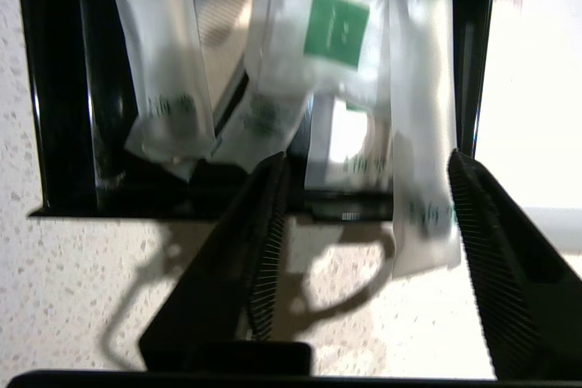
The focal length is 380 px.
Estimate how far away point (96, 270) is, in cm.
22.4
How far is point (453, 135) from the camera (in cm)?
18.4
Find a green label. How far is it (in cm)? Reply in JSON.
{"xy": [340, 16], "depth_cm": 16.9}
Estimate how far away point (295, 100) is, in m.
0.185
